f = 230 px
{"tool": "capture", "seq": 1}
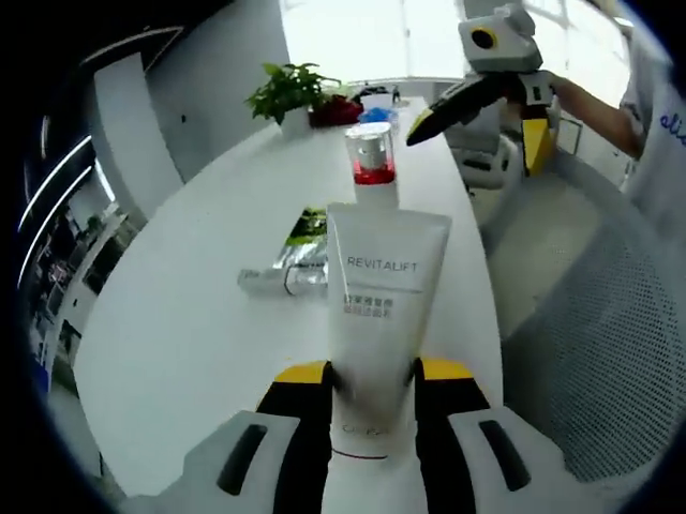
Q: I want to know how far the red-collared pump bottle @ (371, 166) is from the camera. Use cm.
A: 18.3 centimetres.
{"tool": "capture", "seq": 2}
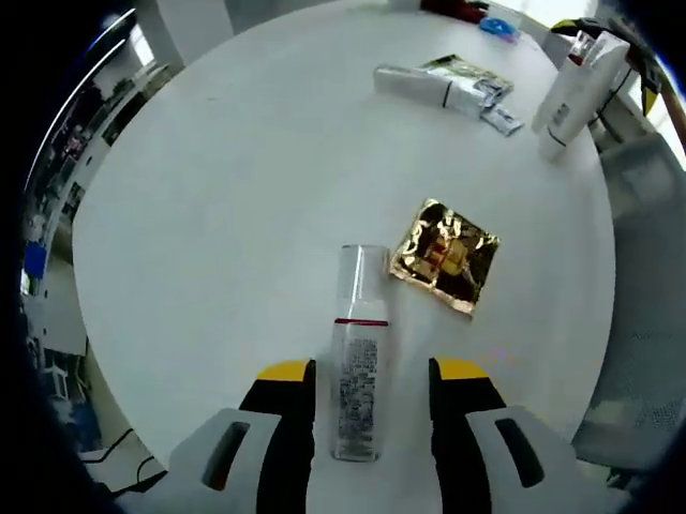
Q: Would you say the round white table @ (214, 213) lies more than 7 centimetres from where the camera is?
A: Yes.
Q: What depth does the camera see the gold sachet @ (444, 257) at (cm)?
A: 14.5 centimetres.
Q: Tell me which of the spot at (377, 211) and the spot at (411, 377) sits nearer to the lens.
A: The spot at (411, 377).
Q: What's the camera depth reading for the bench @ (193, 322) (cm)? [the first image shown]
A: 26.1 centimetres.
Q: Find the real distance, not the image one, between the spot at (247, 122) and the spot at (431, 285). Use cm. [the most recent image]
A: 25.5 centimetres.
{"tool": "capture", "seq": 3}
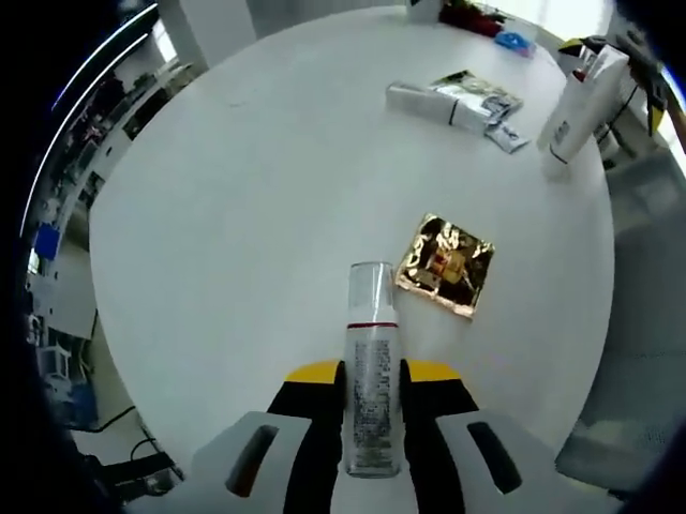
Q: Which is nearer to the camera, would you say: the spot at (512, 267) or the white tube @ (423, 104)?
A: The spot at (512, 267).
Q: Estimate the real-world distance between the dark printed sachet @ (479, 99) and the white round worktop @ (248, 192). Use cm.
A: 32.7 centimetres.
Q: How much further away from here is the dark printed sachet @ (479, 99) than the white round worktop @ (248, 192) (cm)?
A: 3.2 centimetres.
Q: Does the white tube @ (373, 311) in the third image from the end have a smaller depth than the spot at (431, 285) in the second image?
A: Yes.
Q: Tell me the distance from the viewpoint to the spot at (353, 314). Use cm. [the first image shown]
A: 8.5 centimetres.
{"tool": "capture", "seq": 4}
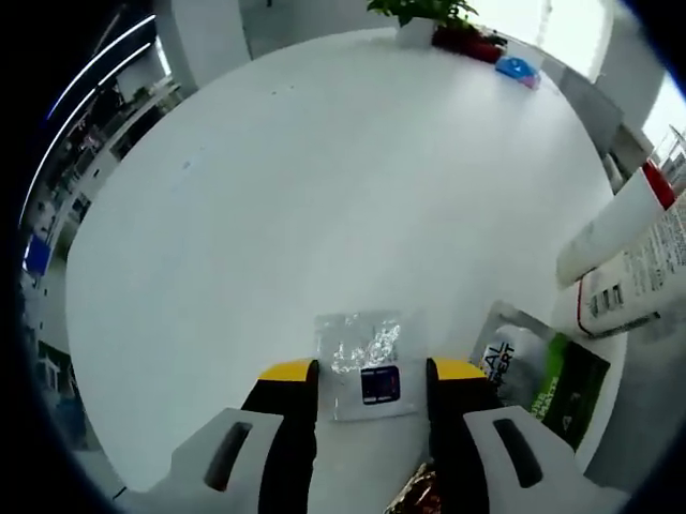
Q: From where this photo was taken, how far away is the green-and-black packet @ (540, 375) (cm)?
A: 11.0 centimetres.
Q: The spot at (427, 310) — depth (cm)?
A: 13.8 centimetres.
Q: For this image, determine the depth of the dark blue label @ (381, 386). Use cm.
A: 11.4 centimetres.
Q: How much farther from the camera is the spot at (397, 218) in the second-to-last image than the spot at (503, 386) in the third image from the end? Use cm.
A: 5.6 centimetres.
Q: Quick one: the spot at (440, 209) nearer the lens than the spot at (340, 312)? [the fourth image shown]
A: No.
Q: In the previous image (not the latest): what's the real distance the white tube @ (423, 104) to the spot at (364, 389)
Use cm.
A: 27.0 centimetres.
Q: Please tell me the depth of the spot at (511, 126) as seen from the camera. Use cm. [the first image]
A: 146.5 centimetres.
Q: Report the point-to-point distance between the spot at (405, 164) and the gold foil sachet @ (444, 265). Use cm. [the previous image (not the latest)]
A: 10.2 centimetres.
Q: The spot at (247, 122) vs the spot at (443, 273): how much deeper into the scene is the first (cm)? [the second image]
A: 5.5 centimetres.
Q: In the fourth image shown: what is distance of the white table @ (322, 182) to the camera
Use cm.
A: 18.6 centimetres.
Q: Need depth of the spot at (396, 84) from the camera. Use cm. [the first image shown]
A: 153.4 centimetres.
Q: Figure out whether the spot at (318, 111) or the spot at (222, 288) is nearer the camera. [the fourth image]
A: The spot at (222, 288).
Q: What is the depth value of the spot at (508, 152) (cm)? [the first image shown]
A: 101.7 centimetres.
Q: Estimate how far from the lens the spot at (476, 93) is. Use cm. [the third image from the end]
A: 16.6 centimetres.
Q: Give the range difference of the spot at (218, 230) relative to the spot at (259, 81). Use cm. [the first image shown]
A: -114.1 centimetres.
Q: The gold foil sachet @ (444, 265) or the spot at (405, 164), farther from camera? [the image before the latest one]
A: The spot at (405, 164).
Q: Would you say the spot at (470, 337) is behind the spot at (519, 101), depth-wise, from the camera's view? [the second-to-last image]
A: No.
